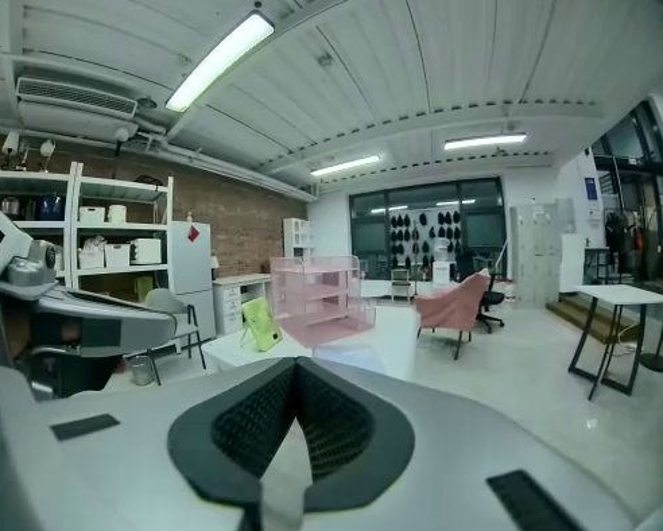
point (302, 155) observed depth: 3.3 metres
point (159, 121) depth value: 1.7 metres
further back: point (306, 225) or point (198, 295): Point (306, 225)
